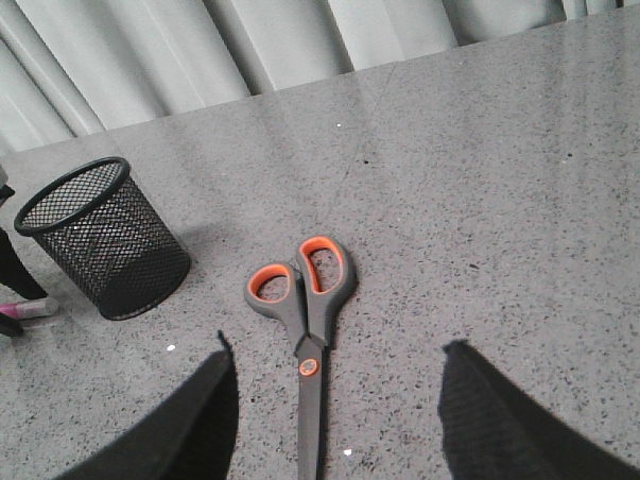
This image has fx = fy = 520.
### Wiping the photo from its left edge toward its right edge, which gets reached sooner, the scissors @ column 308, row 308 or the pink pen @ column 44, row 307?
1: the scissors
2: the pink pen
2

### Drawing a vertical line through the pink pen @ column 44, row 307, how many of the scissors @ column 308, row 308 and the pink pen @ column 44, row 307 lie strictly to its left in the picture: none or one?
1: one
2: none
2

